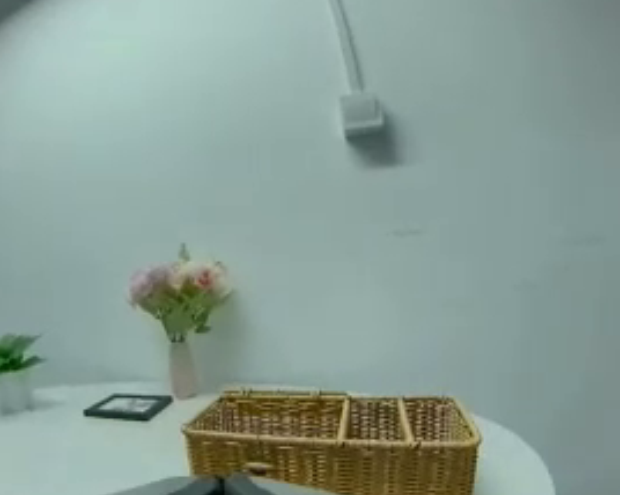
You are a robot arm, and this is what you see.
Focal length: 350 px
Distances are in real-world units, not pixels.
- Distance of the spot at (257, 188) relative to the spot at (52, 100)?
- 0.810 m.
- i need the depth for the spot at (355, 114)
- 0.802 m.
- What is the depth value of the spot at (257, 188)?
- 0.854 m.
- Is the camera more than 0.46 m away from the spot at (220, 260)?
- Yes.
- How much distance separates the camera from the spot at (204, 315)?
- 0.753 m.
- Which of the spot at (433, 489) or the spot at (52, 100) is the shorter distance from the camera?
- The spot at (433, 489).
